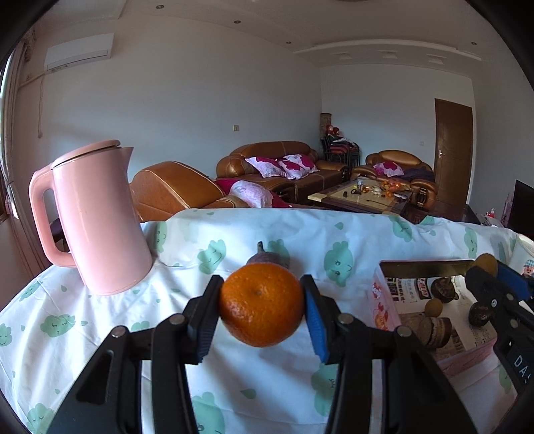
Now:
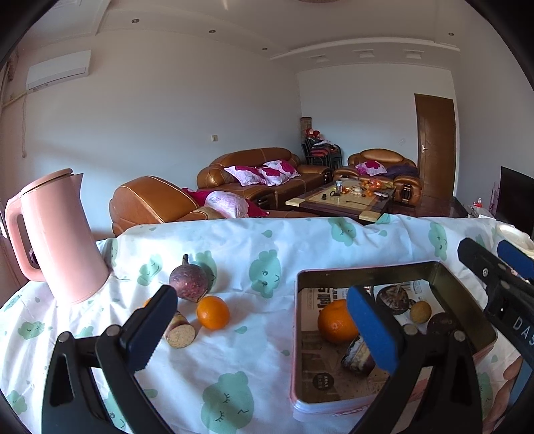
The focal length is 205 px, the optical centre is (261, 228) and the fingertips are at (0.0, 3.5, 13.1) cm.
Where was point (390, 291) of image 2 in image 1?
[443, 282]
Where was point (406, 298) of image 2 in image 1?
[453, 289]
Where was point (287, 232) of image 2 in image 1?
[357, 225]
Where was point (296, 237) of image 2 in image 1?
[365, 231]
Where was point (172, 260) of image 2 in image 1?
[239, 248]
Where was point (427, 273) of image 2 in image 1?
[465, 270]
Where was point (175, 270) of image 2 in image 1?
[256, 258]
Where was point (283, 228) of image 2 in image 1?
[353, 221]
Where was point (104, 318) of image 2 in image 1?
[163, 310]
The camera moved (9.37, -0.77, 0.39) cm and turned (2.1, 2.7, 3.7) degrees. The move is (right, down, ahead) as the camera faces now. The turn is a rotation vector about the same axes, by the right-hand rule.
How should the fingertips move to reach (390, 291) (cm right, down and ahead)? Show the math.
Match in image 1: (443, 282)
Lens distortion: too large to triangulate
Estimated depth: about 19.1 cm
Right of the camera: about 14.7 cm
Down from the camera: about 7.2 cm
Offset = (right, down, depth) - fingertips = (14.7, 7.2, 19.1) - (0.0, 3.5, 13.1) = (14.7, 3.7, 6.0) cm
Between the fingers? no
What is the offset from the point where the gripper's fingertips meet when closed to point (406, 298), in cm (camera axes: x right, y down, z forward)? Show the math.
Match in image 1: (453, 289)
Lens distortion: too large to triangulate
Estimated depth: about 17.9 cm
Right of the camera: about 16.5 cm
Down from the camera: about 8.0 cm
Offset = (right, down, depth) - fingertips = (16.5, 8.0, 17.9) - (0.0, 3.5, 13.1) = (16.5, 4.5, 4.8) cm
Between the fingers? no
